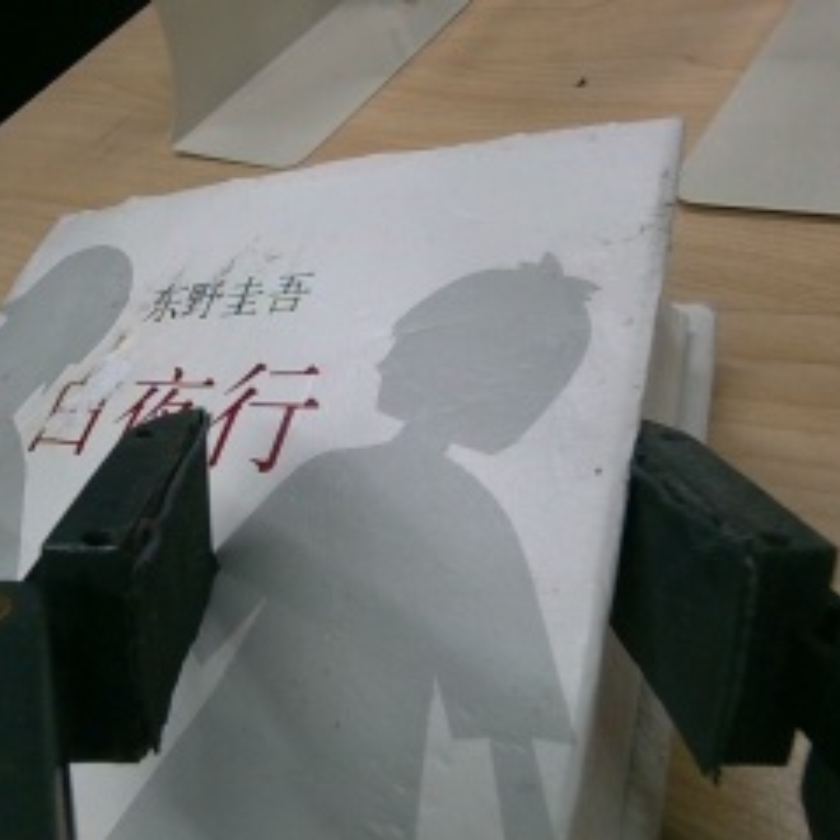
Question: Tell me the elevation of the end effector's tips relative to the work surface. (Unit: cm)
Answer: 4.6

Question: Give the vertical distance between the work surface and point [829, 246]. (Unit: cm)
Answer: 0.0

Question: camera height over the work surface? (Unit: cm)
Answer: 13.0

